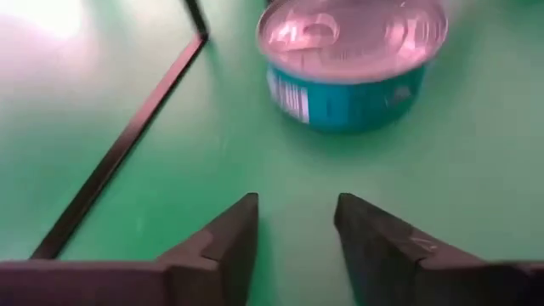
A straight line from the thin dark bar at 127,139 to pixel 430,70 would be 162 mm long.
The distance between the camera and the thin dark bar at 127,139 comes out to 147 mm.
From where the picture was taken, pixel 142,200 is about 125 mm away.
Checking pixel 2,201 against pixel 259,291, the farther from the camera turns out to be pixel 2,201.
